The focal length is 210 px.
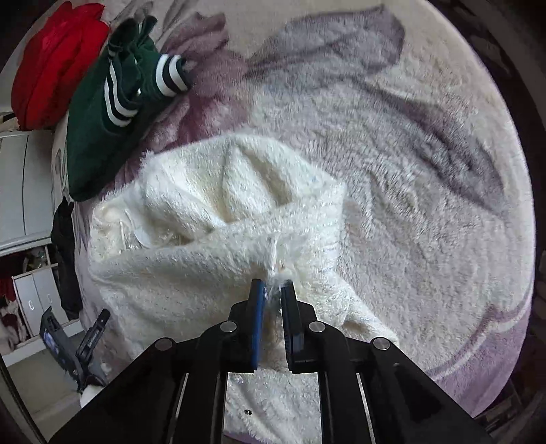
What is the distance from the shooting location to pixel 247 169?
0.176m

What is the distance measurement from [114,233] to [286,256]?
0.204 m

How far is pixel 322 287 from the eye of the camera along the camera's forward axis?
14.4 centimetres

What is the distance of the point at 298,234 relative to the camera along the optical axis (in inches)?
5.75

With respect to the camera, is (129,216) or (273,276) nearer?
(273,276)

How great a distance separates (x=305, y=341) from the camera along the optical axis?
75mm

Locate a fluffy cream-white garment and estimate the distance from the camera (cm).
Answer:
(212, 239), 15.5 cm

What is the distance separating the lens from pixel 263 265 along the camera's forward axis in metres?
0.136

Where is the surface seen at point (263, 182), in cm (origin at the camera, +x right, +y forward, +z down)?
(-0.5, 17.3, -4.1)

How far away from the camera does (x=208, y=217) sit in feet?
0.553

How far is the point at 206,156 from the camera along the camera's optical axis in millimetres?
184

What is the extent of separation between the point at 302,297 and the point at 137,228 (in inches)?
7.26

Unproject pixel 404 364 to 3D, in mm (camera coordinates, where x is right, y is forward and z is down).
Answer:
(48, 52, 47)

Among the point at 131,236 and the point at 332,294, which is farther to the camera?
the point at 131,236

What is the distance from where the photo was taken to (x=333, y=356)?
0.201 ft

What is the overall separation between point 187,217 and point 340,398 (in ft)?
0.546

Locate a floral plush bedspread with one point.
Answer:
(392,170)

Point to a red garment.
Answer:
[55,61]

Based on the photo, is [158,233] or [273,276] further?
[158,233]

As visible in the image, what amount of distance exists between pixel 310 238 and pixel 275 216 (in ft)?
0.095
